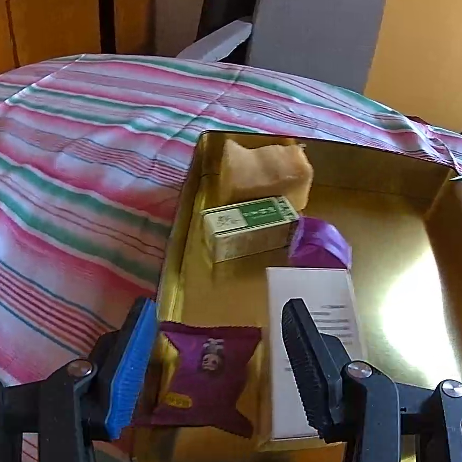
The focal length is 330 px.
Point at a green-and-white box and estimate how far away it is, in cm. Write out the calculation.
Position in the image: (246, 228)
Edge pixels: (206, 237), (298, 218)
Apparent span = √((298 − 206)² + (237 − 218)²) = 94 px
Physical span ≈ 7.0 cm
Depth = focal length × physical span / apparent span = 330 × 7.0 / 94 = 24.6 cm
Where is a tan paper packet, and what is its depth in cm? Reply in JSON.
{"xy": [263, 170], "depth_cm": 26.2}
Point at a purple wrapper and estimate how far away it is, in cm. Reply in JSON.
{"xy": [318, 245], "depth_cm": 21.3}
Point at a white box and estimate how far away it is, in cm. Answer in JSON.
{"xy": [334, 303], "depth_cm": 16.5}
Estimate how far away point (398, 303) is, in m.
0.230
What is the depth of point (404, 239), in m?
0.278
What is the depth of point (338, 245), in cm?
21.9
